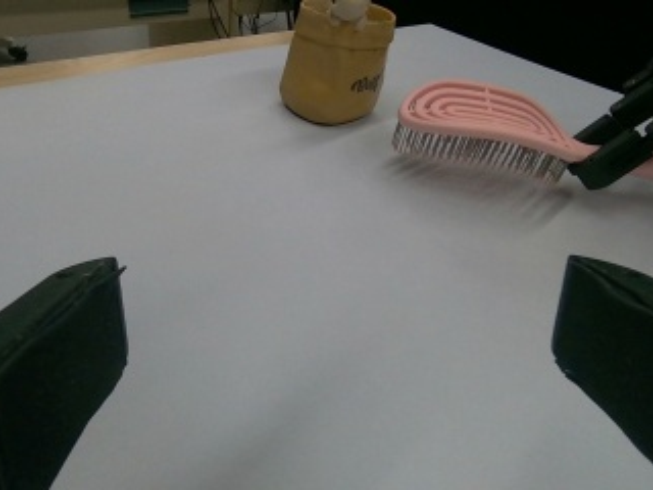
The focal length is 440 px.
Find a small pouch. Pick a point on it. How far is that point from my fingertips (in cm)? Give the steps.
Where the fingertips would meet: pixel (330, 274), depth: about 11.4 cm
Small pouch: pixel (337, 50), depth: about 31.5 cm
Ahead = object depth - fingertip depth = 31.5 - 11.4 = 20.1 cm
Right of the fingertips: about 2.3 cm
Down from the fingertips: about -14.7 cm
Straight-line distance = sqrt(ahead^2 + right^2 + down^2) = sqrt(20.1^2 + 2.3^2 + (-14.7)^2) = 25.0 cm
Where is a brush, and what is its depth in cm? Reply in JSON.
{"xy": [470, 123], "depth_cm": 27.1}
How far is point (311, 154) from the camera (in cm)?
31.6
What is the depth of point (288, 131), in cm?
33.8
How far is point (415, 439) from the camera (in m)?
0.16
